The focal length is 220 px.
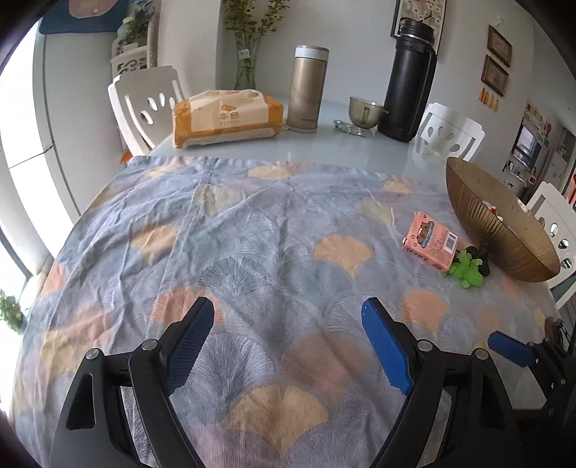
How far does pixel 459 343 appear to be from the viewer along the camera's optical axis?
131 millimetres

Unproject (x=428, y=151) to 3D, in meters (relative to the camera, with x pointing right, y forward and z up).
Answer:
(0.422, 0.513, 0.263)

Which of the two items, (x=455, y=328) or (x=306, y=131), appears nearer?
(x=455, y=328)

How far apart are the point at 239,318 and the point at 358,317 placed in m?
0.085

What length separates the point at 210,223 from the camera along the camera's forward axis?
0.653 ft

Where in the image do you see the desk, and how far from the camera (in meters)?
(324, 144), 0.391 meters

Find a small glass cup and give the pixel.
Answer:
[364, 112]

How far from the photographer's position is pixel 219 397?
3.91 inches

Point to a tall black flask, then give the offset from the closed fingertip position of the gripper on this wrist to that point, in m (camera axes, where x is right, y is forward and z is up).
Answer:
[410,79], offset (0.327, 0.262, 0.453)

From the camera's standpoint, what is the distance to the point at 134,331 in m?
0.118

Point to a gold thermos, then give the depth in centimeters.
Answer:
(306, 90), 37.1 centimeters

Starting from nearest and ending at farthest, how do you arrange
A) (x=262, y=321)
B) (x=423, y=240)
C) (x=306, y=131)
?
(x=262, y=321), (x=423, y=240), (x=306, y=131)

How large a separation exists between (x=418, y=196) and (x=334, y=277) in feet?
0.741

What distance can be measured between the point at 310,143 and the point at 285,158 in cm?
10.0

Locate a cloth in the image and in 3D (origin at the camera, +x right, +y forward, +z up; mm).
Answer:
(252, 234), at (-29, 196, 5)

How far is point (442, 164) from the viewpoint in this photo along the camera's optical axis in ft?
1.530

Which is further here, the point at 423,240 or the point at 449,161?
the point at 449,161

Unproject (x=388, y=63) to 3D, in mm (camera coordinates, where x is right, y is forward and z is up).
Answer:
(463, 673, 795)

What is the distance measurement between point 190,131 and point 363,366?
0.378 m

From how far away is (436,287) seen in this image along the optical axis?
0.175 m

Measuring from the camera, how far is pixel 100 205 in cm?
20.3

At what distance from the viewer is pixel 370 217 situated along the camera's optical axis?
23.6cm
